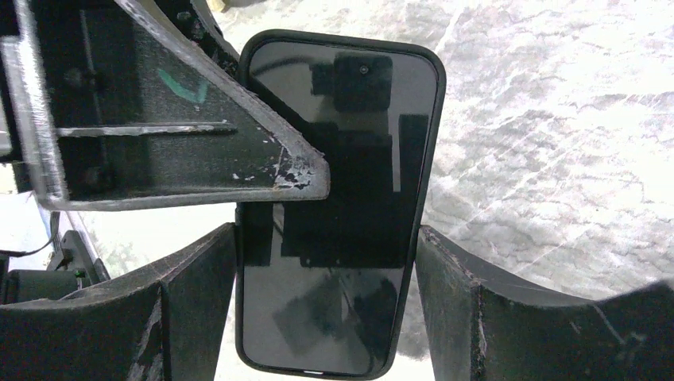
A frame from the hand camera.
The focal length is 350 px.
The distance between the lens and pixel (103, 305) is 6.2 cm.
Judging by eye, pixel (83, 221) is 44.1 cm from the camera.
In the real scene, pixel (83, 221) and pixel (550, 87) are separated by 52.4 cm, point to point.
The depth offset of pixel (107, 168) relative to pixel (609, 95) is -6.0 cm.
